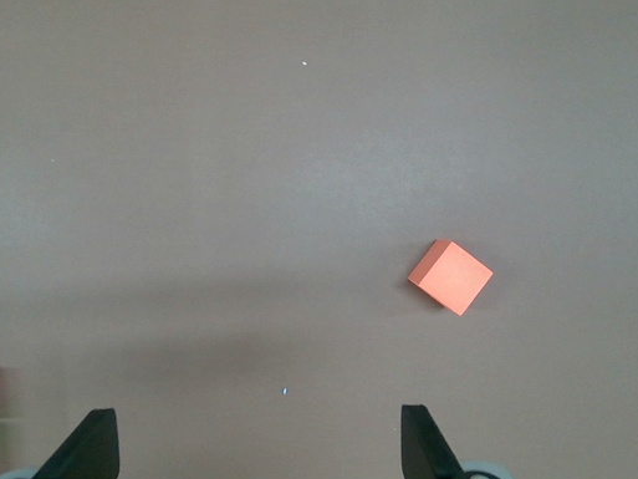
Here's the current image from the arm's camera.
Depth estimate for the orange cube seen at (450, 276), please. Report lengths in mm. Return JSON. Answer: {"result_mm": 544}
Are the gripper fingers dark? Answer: Yes, they are dark.
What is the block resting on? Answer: The orange block is resting on a plain grey surface.
Straight-line distance, the orange cube seen at (450, 276) to the spot at (506, 342) (mm)? Return JSON. Answer: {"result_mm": 138}
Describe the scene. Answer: A wrist or gripper camera looks at a plain grey surface with a single orange cube on it. Two dark gripper fingers show at the bottom edge. A few tiny light specks are scattered on the surface.
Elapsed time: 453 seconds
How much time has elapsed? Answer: 453 seconds
